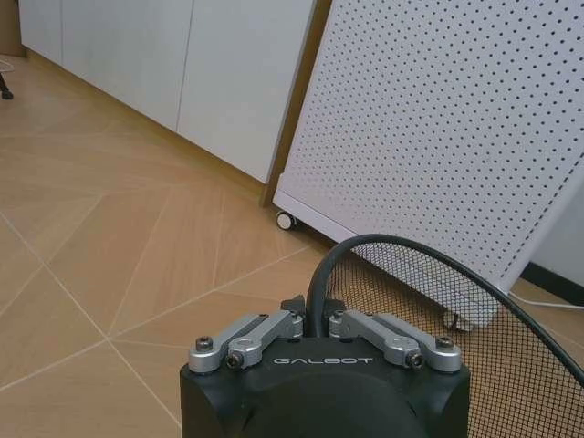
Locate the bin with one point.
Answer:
(506, 374)

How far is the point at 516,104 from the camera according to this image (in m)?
0.57

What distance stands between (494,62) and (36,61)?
6.301 feet

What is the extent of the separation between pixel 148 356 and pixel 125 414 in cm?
8.7

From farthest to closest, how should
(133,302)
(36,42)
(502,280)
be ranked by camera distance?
(36,42) > (502,280) > (133,302)

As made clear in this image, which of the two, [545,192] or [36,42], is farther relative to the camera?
[36,42]

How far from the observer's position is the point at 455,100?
24.64 inches

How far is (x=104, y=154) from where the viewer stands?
1.02 meters

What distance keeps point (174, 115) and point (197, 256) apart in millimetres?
599

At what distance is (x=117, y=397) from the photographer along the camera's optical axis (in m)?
0.44

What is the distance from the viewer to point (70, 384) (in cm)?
43.3

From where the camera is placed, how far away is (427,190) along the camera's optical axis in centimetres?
68.9

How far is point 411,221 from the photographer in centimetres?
72.1

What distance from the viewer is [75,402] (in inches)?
16.36

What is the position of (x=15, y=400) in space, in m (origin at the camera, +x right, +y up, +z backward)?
(-0.310, -0.197, -0.402)

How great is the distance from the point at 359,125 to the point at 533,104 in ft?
0.99

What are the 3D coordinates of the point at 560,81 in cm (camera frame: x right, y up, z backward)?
(40.5, 21.6, -53.8)

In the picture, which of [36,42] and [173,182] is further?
[36,42]
